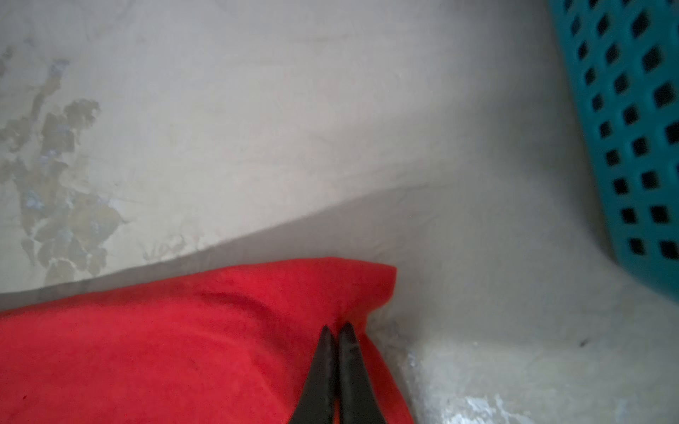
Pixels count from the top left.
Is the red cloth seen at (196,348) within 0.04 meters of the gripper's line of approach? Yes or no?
No.

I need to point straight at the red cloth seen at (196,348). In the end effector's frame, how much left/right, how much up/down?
0.082 meters left and 0.046 meters down.

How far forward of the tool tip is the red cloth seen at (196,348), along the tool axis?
0.031 meters.

